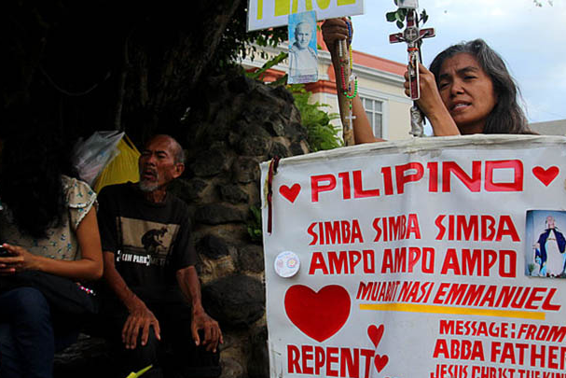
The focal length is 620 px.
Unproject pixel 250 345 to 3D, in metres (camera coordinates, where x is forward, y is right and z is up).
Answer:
(4.02, -0.21, -1.02)

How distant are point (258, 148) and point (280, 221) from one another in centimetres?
287

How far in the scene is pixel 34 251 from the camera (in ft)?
9.66

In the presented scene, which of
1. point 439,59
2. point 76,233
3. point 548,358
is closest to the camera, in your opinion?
point 548,358

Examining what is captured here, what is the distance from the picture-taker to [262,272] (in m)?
4.37

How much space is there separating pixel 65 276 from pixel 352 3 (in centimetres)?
187

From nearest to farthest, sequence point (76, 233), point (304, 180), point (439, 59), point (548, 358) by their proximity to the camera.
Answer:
point (548, 358) < point (304, 180) < point (439, 59) < point (76, 233)

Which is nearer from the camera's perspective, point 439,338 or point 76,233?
point 439,338

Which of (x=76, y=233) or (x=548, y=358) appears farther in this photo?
(x=76, y=233)

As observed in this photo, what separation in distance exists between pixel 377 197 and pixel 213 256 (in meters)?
2.59

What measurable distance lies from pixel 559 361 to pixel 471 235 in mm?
387

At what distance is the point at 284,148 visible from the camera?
5.04m

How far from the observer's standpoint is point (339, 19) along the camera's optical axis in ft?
7.14

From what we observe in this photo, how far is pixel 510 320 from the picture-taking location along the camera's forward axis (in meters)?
1.70

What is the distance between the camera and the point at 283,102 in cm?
538

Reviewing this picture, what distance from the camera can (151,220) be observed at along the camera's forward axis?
11.7 ft

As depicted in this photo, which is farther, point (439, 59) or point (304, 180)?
point (439, 59)

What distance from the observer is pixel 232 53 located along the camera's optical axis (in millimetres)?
6880

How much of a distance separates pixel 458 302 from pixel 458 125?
819mm

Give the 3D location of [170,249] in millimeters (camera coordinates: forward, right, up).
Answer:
(3601, -664, -356)

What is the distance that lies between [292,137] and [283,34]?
1995 mm

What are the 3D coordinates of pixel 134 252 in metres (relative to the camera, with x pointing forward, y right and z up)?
(3.50, -0.85, -0.36)

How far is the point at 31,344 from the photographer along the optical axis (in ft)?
8.53
